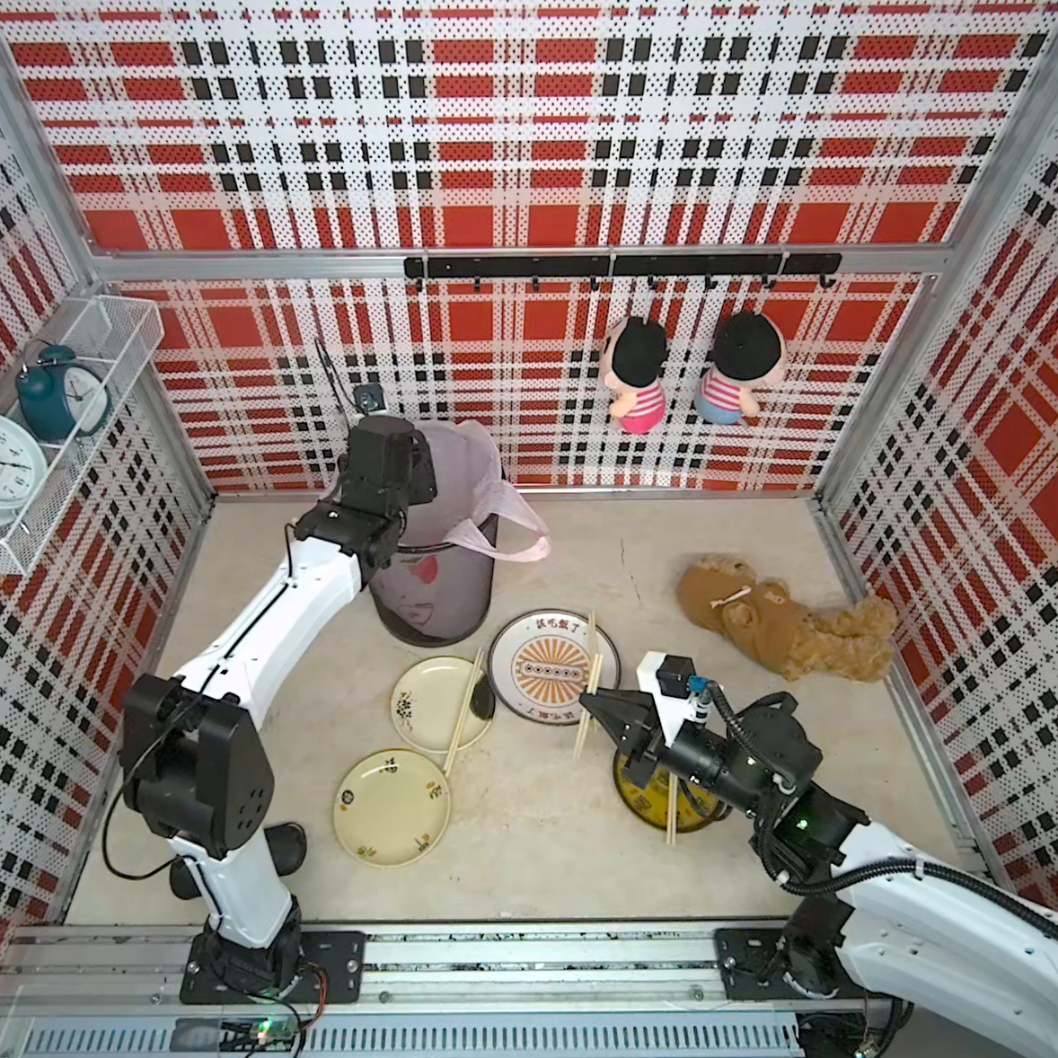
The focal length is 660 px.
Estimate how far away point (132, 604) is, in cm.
104.9
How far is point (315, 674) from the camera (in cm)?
101.2
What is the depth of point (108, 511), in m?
0.990
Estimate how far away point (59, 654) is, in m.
0.866
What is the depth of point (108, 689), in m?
0.976
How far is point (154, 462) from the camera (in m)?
1.129
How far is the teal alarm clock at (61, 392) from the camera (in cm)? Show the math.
Opposite edges: (61, 345), (61, 439)
True span ~ 11.2 cm
Span in pixels = 439 - 345 = 94 px
Distance from the camera = focal length * true span / span in pixels = 660 * 11.2 / 94 = 78.6 cm
